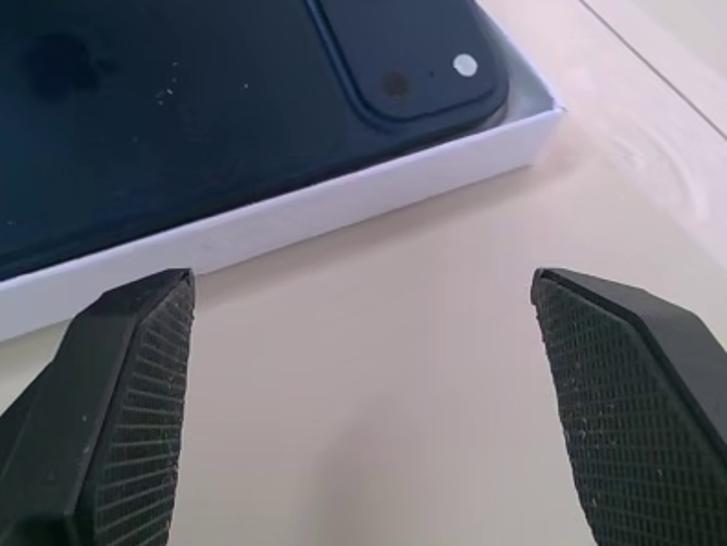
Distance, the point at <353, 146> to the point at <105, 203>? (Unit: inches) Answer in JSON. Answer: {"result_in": 2.2}
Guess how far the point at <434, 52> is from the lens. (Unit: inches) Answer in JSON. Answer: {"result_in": 7.1}
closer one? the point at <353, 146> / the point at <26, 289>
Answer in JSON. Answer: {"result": "point at <26, 289>"}
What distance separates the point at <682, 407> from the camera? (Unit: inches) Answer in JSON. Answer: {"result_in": 2.7}
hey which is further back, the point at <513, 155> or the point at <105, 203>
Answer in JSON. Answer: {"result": "point at <513, 155>"}
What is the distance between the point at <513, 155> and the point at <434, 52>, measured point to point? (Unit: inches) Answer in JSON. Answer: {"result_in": 1.4}
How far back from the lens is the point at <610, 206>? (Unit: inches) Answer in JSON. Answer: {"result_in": 7.9}
